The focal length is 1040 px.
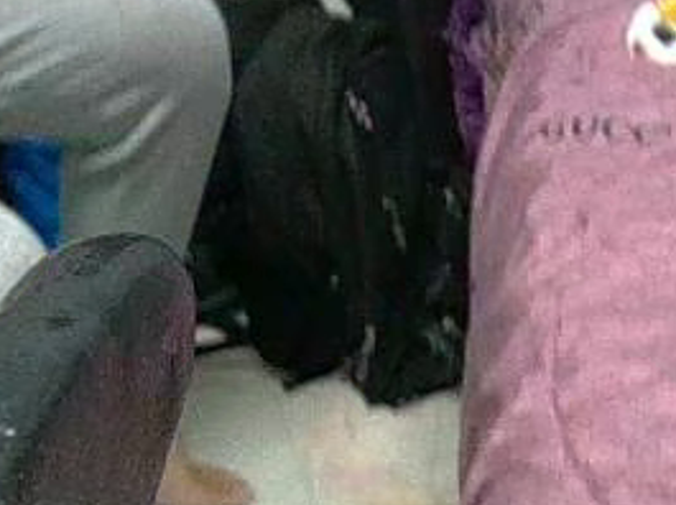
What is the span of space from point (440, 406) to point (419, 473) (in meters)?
0.10

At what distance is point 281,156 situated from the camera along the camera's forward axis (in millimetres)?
1018

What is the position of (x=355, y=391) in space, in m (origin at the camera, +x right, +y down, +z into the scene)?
(0.021, 0.154, 1.165)

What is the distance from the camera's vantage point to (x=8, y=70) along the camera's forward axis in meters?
0.79

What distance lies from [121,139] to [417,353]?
0.43 meters

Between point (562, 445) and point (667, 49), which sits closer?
point (562, 445)

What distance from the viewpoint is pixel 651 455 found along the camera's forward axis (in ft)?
1.56

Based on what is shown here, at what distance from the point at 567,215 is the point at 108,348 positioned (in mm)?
600

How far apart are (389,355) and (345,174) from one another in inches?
8.72

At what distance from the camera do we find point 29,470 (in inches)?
2.63

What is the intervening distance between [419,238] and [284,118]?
0.21m

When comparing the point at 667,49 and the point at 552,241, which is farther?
the point at 667,49

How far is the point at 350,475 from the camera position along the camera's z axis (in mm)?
1066

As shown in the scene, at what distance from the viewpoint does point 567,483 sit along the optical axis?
0.48 m

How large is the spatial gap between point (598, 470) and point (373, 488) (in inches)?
23.10

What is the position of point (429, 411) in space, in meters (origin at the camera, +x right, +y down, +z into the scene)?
(0.099, 0.171, 1.115)

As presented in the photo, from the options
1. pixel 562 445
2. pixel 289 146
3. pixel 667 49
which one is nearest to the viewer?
pixel 562 445

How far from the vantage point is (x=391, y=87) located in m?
1.12

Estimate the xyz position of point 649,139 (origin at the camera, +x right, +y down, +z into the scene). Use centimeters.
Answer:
(21.8, -8.0, 70.8)

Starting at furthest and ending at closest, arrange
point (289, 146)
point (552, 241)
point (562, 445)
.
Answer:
1. point (289, 146)
2. point (552, 241)
3. point (562, 445)

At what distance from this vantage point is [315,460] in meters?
1.09

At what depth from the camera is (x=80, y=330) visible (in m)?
0.08
